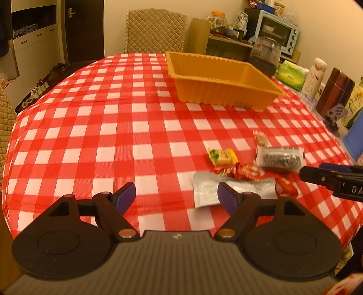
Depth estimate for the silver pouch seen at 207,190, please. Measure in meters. Approximately 0.194 m.
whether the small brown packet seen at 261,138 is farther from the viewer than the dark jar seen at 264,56 No.
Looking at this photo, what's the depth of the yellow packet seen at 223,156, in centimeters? Approximately 23.4 cm.
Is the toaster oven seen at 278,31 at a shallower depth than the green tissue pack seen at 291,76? No.
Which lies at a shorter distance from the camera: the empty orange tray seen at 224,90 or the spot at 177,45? The empty orange tray seen at 224,90.
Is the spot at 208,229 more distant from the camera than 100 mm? Yes.
